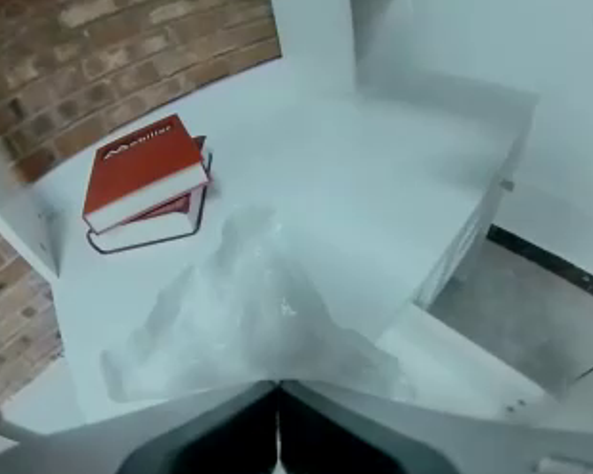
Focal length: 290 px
Work out which of point (456, 140) and point (314, 0) is closer to the camera. Reply in plain English.
Answer: In the depth comparison of point (456, 140) and point (314, 0), the closer one is point (456, 140).
Give me the depth of point (393, 169). I need it in mm. A rough figure will do. Reply in plain English.
Answer: Point (393, 169) has a depth from the camera of 389 mm.
Report the point-to-point distance between point (393, 169) and point (429, 111). I need it in mm. A rough figure will do. Reply in plain English.
Answer: Going straight from point (393, 169) to point (429, 111) covers 223 mm.
What's the z-distance of the red book @ (146, 184) from the camera in mm? A rough figure will do. Reply in plain English.
Answer: The red book @ (146, 184) has a depth from the camera of 311 mm.
